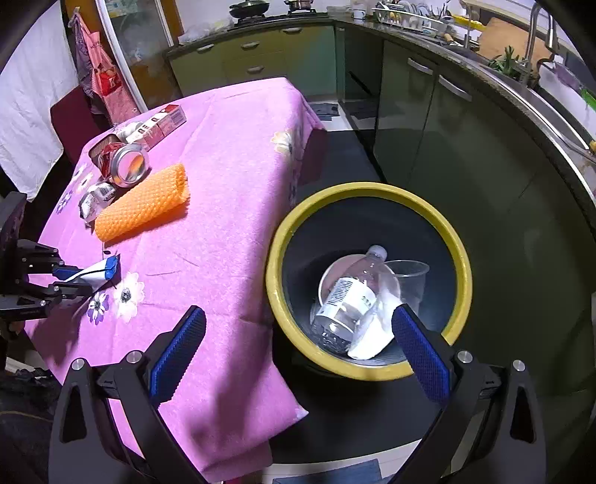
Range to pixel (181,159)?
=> 0.286 metres, roughly.
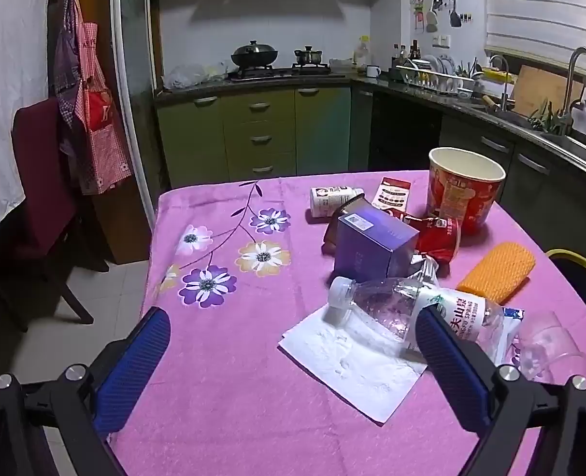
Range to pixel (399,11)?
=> 1.647 metres, roughly.
